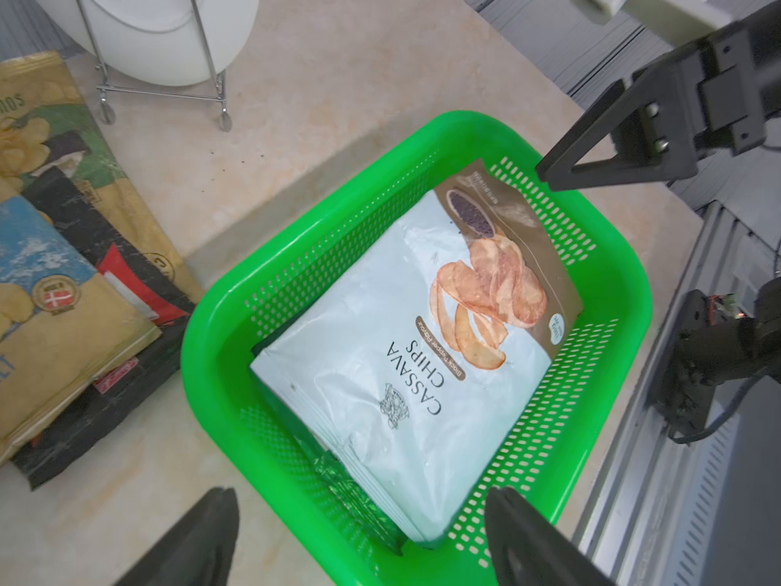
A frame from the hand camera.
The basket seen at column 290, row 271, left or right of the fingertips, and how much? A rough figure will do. Left: 5 cm
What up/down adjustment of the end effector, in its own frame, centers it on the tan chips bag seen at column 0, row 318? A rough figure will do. Down: 2 cm
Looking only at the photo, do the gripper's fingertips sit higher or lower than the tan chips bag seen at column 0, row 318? Lower
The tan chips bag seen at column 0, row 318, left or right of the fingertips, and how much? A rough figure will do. Left: 25 cm
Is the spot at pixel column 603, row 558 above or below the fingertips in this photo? Below
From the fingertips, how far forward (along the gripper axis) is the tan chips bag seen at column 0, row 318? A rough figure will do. Around 14 cm
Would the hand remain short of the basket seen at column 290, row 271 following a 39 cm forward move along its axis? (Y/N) N
